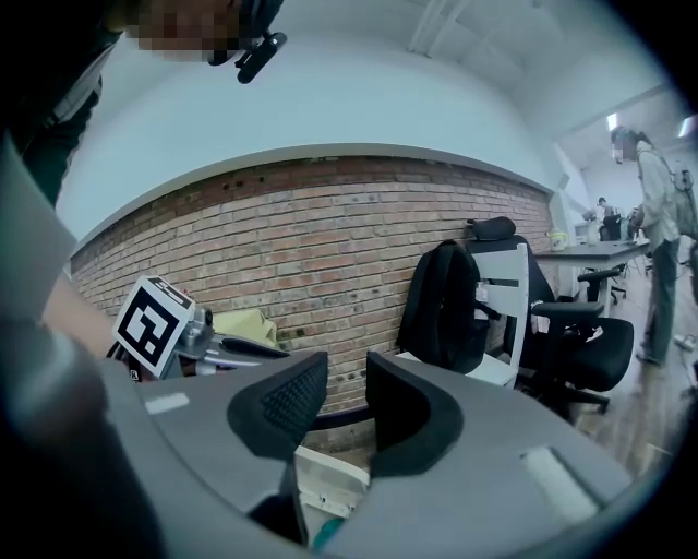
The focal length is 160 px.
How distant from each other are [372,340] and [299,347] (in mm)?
355

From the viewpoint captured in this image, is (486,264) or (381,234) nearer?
(486,264)

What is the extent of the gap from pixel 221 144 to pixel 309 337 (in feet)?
3.288

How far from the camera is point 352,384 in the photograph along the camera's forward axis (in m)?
0.759

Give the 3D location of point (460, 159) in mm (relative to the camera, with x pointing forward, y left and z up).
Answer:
(779, -683, 697)

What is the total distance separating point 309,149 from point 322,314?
0.756 meters

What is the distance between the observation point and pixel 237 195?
0.666 meters

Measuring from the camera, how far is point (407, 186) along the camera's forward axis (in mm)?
816

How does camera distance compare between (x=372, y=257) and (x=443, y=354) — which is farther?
(x=372, y=257)

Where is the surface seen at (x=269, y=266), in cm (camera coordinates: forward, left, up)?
(69.6, 36.0, 2.8)

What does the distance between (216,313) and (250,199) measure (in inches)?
22.47

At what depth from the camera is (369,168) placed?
0.777 m

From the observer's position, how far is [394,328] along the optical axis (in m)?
0.795

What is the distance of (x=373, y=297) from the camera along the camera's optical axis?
777 millimetres

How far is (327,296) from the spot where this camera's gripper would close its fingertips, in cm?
64.3

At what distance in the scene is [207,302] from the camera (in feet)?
2.090

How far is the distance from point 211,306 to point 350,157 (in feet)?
3.349

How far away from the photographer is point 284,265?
707mm

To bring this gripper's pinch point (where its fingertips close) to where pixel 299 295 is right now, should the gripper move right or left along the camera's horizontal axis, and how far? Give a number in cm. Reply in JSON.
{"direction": "left", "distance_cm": 22.1}

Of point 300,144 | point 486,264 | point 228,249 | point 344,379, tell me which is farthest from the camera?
point 344,379

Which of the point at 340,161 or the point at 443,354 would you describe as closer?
the point at 443,354

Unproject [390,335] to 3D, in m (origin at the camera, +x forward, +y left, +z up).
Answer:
(0.792, -0.209, -0.319)

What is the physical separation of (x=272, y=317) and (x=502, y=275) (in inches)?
37.27

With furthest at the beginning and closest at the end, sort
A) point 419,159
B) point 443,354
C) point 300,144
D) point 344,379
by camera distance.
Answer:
point 419,159 > point 344,379 > point 300,144 > point 443,354

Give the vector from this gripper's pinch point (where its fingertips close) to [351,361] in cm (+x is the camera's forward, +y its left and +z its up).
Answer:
(65.1, -1.6, -38.9)

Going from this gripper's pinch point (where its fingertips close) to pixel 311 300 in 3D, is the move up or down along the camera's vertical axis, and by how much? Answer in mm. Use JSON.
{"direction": "down", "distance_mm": 73}

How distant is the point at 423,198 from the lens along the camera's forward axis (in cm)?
83.3
